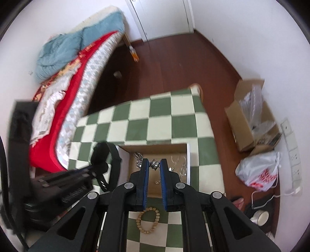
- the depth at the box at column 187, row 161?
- 23.5 cm
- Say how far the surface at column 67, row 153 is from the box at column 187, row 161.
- 52.3 cm
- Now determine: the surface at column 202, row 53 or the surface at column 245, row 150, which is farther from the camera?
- The surface at column 202, row 53
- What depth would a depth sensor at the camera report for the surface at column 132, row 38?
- 163.1 cm
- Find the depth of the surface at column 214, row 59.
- 105.8 cm
